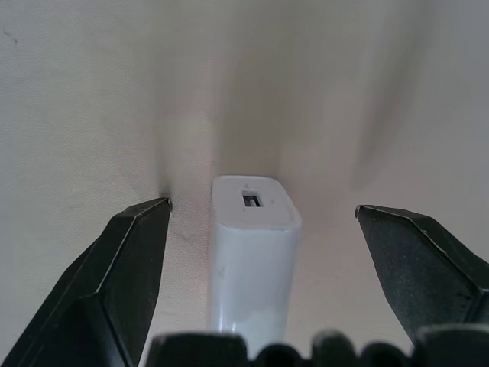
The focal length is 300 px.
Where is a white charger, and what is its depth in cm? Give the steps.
Pixel: (255, 232)
Edges: (211, 266), (293, 267)
Size in pixels = √((293 - 211)² + (267 - 266)²) = 82 px
Real size ≈ 2.3 cm
Depth = focal length · real size / size in pixels = 300 · 2.3 / 82 = 8.4 cm
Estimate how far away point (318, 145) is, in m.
0.104
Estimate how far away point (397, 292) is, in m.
0.081
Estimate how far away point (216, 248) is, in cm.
8.4
